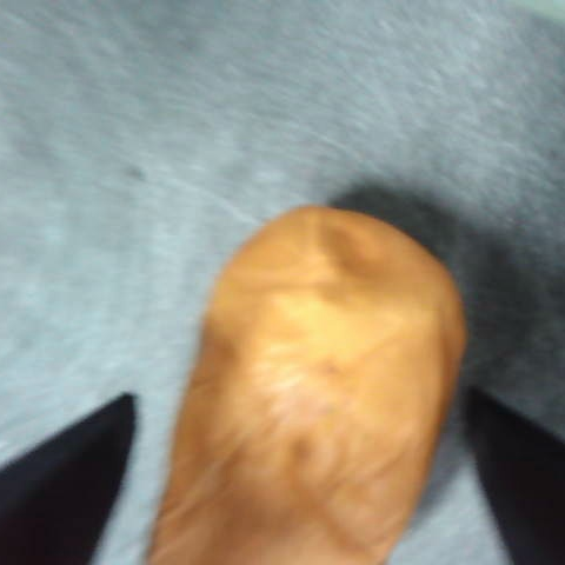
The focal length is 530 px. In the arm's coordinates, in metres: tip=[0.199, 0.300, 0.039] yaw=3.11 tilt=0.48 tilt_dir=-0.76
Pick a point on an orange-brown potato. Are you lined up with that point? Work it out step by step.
Orange-brown potato: pixel (319, 389)
Where the gripper would land: (303, 408)
Gap right in the picture ~ 0.014 m
Gap up in the picture ~ 0.013 m
Picture right, in the arm's axes = (cos(yaw), sin(yaw)) = (cos(3.11), sin(3.11)) = (-1.000, 0.032)
Picture up, in the arm's axes = (-sin(yaw), cos(yaw)) = (-0.032, -1.000)
Move = gap right * picture right + gap up * picture up = 0.014 * (-1.000, 0.032) + 0.013 * (-0.032, -1.000) = (-0.014, -0.013) m
Target = tip + move = (0.199, 0.300) + (-0.014, -0.013) = (0.185, 0.287) m
Distance to move = sqrt((-0.014)**2 + (-0.013)**2) = 0.019 m
Lined up (within 0.02 m)? 0.019 < 0.02, so yes
